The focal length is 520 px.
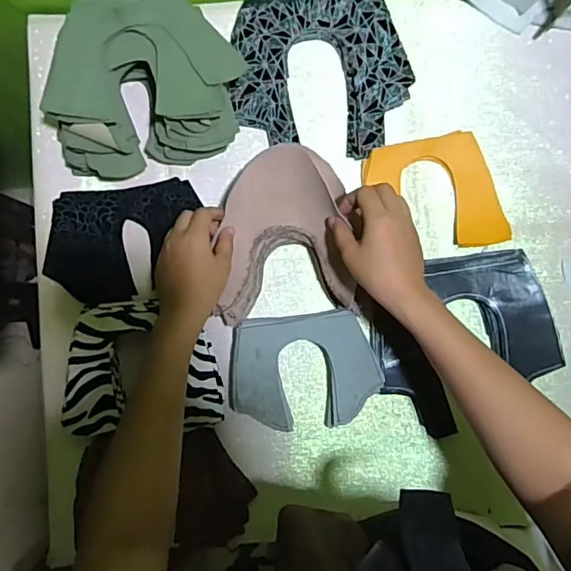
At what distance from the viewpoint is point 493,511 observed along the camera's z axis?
1.817 feet

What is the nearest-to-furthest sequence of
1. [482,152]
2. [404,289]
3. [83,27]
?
[404,289], [83,27], [482,152]

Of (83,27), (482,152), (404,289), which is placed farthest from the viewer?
(482,152)

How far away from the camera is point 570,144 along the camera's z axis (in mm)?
570

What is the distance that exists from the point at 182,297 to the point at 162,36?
0.910 feet

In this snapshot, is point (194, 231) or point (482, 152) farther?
point (482, 152)

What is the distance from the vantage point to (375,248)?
0.461 meters

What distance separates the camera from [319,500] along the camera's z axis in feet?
1.855

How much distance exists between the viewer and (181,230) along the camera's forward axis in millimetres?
489

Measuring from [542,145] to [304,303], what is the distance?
0.318 meters

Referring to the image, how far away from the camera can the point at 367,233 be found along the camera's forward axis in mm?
466

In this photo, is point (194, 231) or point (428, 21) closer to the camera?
point (194, 231)

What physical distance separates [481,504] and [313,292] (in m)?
0.294

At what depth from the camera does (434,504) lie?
358 mm

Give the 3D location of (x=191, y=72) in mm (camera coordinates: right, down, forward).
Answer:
(-94, -215, 519)

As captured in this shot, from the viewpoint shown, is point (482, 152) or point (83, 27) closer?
point (83, 27)

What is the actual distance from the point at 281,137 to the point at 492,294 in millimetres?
284

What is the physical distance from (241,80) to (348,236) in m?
0.221

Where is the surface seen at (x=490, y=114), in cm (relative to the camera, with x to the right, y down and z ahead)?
(22.9, -19.1, 57.8)

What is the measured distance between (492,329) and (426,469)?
0.167m

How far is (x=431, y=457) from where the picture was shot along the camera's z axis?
0.556 metres

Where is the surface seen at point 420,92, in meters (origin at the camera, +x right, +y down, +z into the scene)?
(0.151, -0.217, 0.578)

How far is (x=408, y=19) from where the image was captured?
58.1 centimetres
